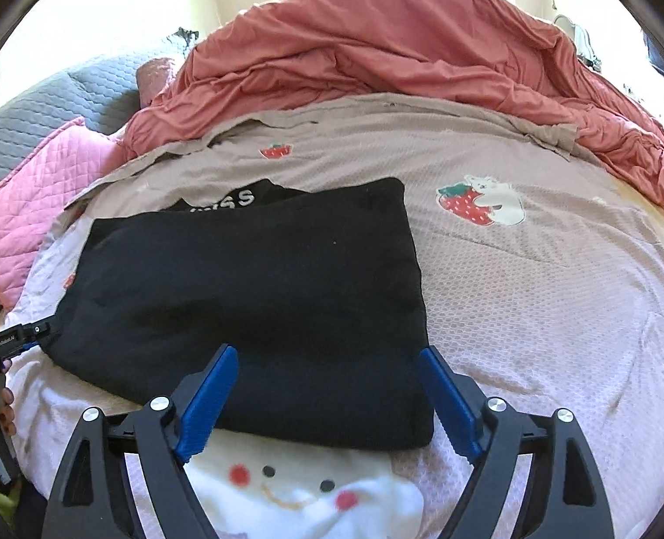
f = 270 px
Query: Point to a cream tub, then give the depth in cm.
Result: This image doesn't seem to have a cream tub in it.
Query: Find the rumpled coral blanket and give the pixel.
Result: 373,57
